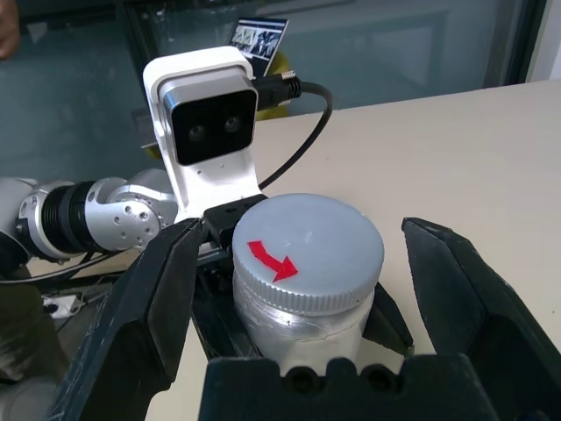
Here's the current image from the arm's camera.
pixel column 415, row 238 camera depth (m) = 0.115
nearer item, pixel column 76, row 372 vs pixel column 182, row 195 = pixel column 76, row 372
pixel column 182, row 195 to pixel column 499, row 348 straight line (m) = 0.166
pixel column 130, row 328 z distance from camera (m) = 0.072
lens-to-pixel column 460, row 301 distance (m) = 0.086
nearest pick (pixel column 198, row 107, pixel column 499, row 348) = pixel column 499, row 348
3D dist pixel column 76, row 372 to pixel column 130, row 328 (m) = 0.012
